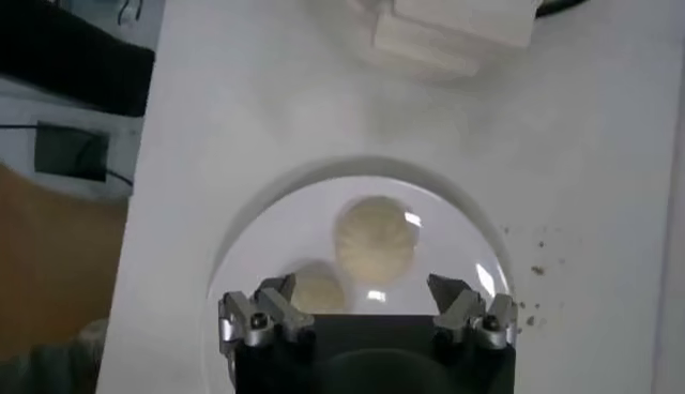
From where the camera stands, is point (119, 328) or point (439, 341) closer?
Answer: point (439, 341)
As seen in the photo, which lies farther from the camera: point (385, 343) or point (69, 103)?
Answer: point (69, 103)
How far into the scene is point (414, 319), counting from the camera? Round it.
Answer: about 16 cm
